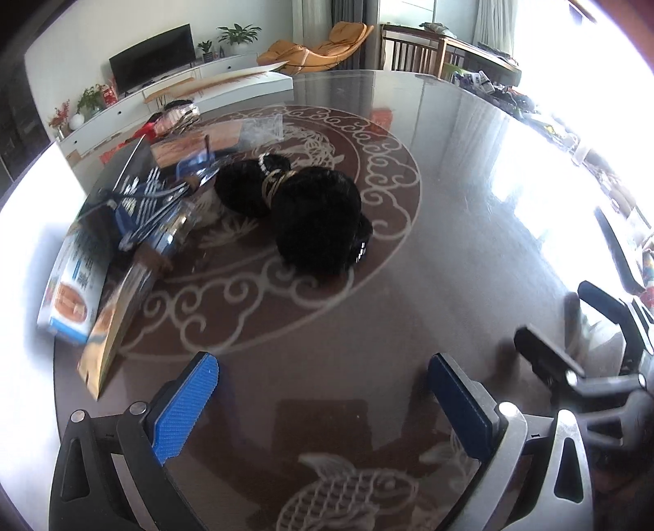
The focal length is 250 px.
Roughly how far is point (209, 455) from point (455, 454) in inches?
4.88

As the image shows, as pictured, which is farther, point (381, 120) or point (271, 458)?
point (381, 120)

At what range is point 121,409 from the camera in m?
0.103

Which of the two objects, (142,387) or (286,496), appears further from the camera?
(142,387)

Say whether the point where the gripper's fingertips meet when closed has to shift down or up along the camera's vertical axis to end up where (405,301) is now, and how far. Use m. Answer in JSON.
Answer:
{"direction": "up", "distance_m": 0.025}

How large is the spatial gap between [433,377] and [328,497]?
0.076 m

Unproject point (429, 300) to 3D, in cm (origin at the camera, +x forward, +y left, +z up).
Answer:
(14.0, -6.5, -0.9)

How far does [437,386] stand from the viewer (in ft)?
0.327

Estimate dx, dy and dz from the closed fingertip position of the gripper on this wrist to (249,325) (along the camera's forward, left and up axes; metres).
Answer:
(0.003, 0.038, 0.013)

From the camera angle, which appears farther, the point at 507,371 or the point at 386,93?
the point at 386,93

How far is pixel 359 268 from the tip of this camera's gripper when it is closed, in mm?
55

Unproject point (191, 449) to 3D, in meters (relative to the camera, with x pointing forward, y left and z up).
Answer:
(0.097, 0.065, -0.084)

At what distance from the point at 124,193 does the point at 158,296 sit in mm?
73

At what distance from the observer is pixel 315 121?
0.871ft

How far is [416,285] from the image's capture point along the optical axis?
0.476 ft

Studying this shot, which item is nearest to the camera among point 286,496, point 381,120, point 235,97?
point 286,496

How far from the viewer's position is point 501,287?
0.144 meters

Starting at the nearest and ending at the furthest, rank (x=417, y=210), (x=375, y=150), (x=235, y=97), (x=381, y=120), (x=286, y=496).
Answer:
(x=286, y=496), (x=417, y=210), (x=375, y=150), (x=381, y=120), (x=235, y=97)

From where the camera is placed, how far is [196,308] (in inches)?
5.46

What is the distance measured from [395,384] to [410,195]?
0.148m

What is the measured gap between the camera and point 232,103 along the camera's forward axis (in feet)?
1.069

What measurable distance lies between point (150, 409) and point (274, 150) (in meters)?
0.240

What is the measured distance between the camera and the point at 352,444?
0.101 metres

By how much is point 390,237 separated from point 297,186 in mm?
74

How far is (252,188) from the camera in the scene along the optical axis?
14.5cm

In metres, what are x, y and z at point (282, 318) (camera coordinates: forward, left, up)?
(0.136, 0.020, -0.018)

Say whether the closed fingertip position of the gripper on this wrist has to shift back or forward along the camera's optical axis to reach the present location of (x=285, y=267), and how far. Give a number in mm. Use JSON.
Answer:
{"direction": "forward", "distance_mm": 22}
